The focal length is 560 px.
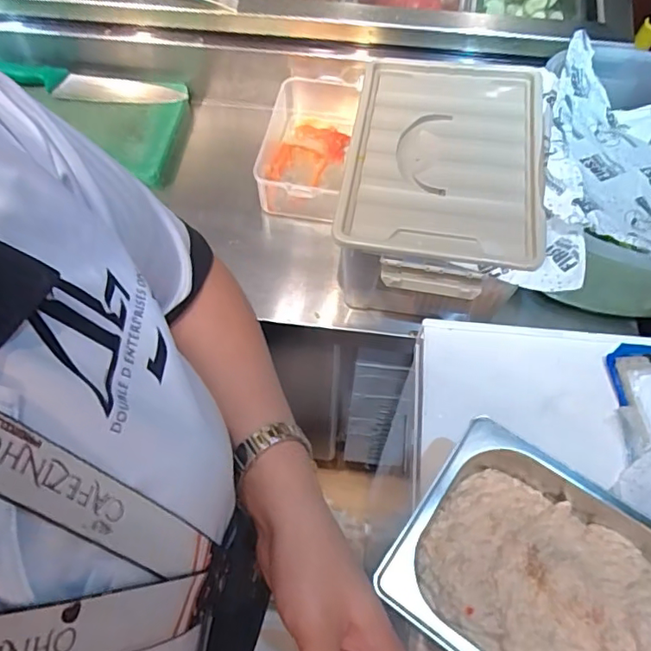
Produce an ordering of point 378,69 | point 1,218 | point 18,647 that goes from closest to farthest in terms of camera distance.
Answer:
point 18,647 → point 1,218 → point 378,69

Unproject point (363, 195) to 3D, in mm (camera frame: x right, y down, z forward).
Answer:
(42, -143, 614)

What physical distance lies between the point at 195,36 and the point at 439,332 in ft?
1.824

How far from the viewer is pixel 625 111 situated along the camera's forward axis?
2.572ft

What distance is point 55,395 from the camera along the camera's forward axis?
0.704 ft

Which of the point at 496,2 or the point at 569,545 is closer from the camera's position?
the point at 569,545

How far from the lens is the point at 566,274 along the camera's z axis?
1.841 ft

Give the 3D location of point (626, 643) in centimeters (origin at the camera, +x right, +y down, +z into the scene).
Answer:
(22.7, 24.0, 42.0)

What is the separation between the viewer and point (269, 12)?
0.771 m

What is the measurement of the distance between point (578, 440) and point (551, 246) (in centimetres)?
20.4

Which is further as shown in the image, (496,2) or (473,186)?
(496,2)

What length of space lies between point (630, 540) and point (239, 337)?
0.364 metres

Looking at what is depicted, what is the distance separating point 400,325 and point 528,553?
12.81 inches

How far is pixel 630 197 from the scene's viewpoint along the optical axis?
642 millimetres

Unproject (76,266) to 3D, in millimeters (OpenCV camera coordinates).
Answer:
(-110, -26, 245)

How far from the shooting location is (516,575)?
0.441 m

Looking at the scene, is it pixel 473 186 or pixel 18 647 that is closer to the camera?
pixel 18 647

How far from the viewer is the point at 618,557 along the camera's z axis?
456 millimetres

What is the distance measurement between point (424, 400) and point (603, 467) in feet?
0.620

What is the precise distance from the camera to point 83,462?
217mm

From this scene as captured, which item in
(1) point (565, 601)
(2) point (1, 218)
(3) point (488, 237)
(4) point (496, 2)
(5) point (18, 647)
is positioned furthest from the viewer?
(4) point (496, 2)

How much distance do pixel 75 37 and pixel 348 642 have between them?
0.904 m

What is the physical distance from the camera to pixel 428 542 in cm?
46.6
